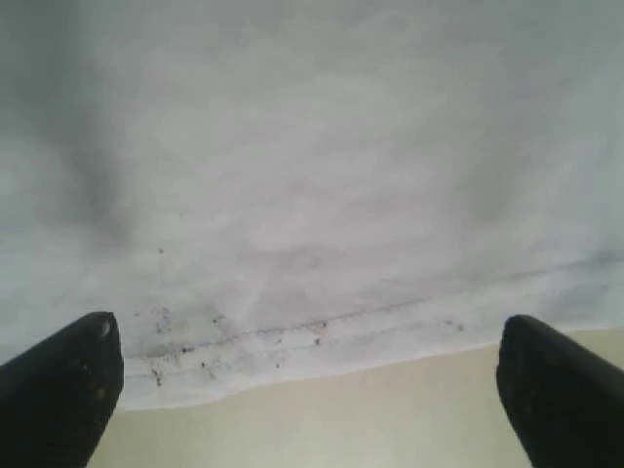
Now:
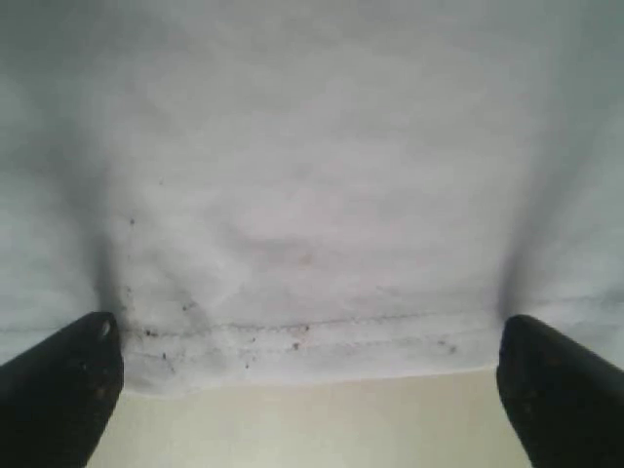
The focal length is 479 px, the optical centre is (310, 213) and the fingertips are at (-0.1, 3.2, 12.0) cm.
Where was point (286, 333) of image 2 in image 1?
[307, 331]
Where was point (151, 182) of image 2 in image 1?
[172, 214]
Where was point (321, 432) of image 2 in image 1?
[356, 417]
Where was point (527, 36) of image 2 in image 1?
[489, 36]
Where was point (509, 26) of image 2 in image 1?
[470, 31]
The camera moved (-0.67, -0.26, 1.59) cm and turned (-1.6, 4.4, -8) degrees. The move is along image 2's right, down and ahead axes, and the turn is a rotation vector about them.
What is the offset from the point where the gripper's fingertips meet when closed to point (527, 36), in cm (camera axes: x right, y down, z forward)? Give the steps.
Match in image 1: (489, 36)
Lens distortion: small
With the camera's turn undone = (489, 36) rotated by (1.6, -4.4, 8) degrees = (473, 49)
Parallax in x = 473 - 527 = -54 px
Pixels from centre = 473 - 310 = 163 px
Depth = (focal length * move right - pixels from centre * move ahead) / parallax = (479 * (-0.67) - 163 * 1.59) / (-54) = (-320.93 - 259.17) / (-54) = -580.1 / (-54) = 10.7 cm
Right of the camera = (x - centre x) * depth / focal length = (527 - 310) * 10.7 / 479 = 4.8 cm
Down from the camera = (y - centre y) * depth / focal length = (36 - 213) * 10.7 / 479 = -4.0 cm
From the fingertips = (right, down, depth) - fingertips = (4.8, -4.0, 10.7) - (-0.1, 3.2, 12.0) = (4.9, -7.2, -1.3) cm
Would the fingertips close on that exact spot? no
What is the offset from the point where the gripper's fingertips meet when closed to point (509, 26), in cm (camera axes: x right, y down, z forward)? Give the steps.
Match in image 1: (470, 31)
Lens distortion: small
With the camera's turn undone = (470, 31) rotated by (1.6, -4.4, 8) degrees = (456, 41)
Parallax in x = 456 - 509 = -53 px
Pixels from centre = 456 - 310 = 146 px
Depth = (focal length * move right - pixels from centre * move ahead) / parallax = (479 * (-0.67) - 146 * 1.59) / (-53) = (-320.93 - 232.14) / (-53) = -553.07 / (-53) = 10.4 cm
Right of the camera = (x - centre x) * depth / focal length = (509 - 310) * 10.4 / 479 = 4.3 cm
Down from the camera = (y - centre y) * depth / focal length = (26 - 213) * 10.4 / 479 = -4.1 cm
From the fingertips = (right, down, depth) - fingertips = (4.3, -4.1, 10.4) - (-0.1, 3.2, 12.0) = (4.4, -7.3, -1.6) cm
Would the fingertips close on that exact spot? no
